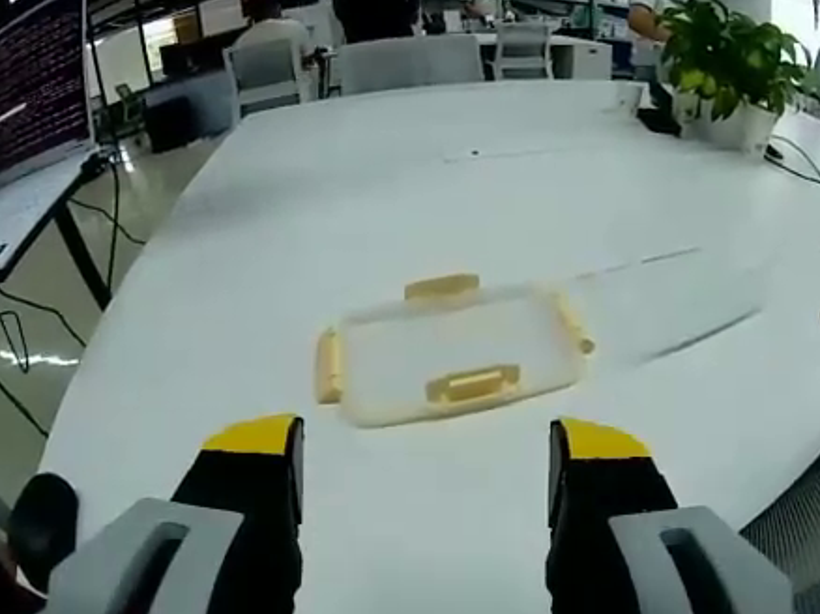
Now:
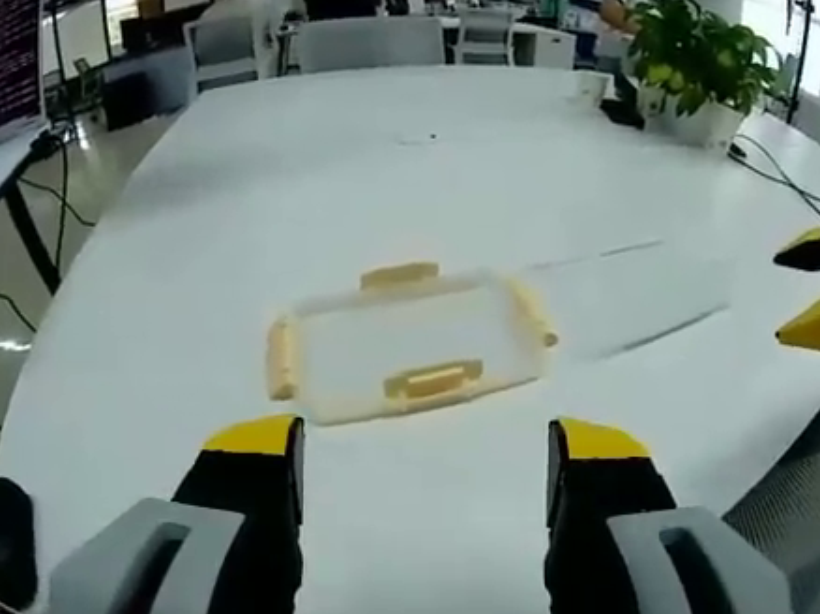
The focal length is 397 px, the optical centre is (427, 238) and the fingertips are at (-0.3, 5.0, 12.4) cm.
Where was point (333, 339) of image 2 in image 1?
[378, 348]
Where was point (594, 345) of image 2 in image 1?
[633, 351]
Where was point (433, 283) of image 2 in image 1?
[474, 294]
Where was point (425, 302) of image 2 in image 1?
[467, 312]
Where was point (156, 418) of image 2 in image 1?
[204, 421]
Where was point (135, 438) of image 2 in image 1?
[183, 440]
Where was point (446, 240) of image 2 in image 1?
[488, 252]
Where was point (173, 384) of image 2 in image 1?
[222, 390]
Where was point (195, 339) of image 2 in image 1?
[245, 349]
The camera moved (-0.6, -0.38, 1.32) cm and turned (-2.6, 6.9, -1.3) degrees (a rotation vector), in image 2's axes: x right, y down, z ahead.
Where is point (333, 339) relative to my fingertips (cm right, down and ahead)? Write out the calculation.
Same point in image 1: (378, 348)
Lens distortion: small
With the camera's turn undone = (378, 348) rotated by (2.6, -6.9, 1.3) degrees = (327, 329)
Disparity in y = 329 - 339 = -10 px
Pixels from centre = 329 - 238 = 91 px
Depth = (focal length * move down - pixels from centre * move ahead) / disparity = (397 * (-0.38) - 91 * 1.32) / (-10) = (-150.86 - 120.12) / (-10) = -270.98 / (-10) = 27.1 cm
Right of the camera ≈ -6.7 cm
Down from the camera ≈ 7.2 cm
Offset = (right, down, depth) - fingertips = (-6.7, 7.2, 27.1) - (-0.3, 5.0, 12.4) = (-6.4, 2.2, 14.7) cm
Would the fingertips close on that exact spot? no
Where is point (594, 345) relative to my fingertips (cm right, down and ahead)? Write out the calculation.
Same point in image 1: (633, 351)
Lens distortion: too large to triangulate
Estimated depth ≈ 27.5 cm
Right of the camera ≈ 12.7 cm
Down from the camera ≈ 8.1 cm
Offset = (right, down, depth) - fingertips = (12.7, 8.1, 27.5) - (-0.3, 5.0, 12.4) = (13.0, 3.1, 15.1) cm
Would the fingertips close on that exact spot? no
